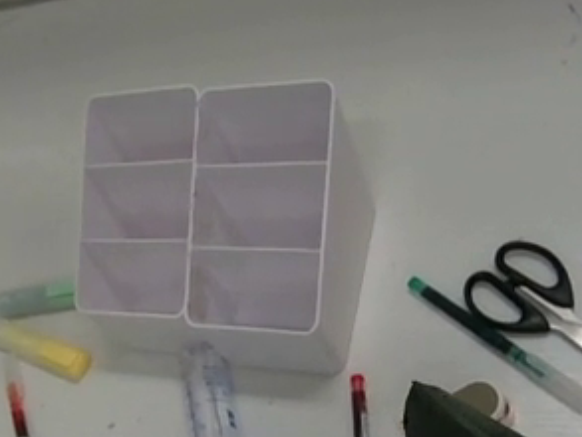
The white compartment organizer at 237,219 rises 4.9 inches from the work surface.
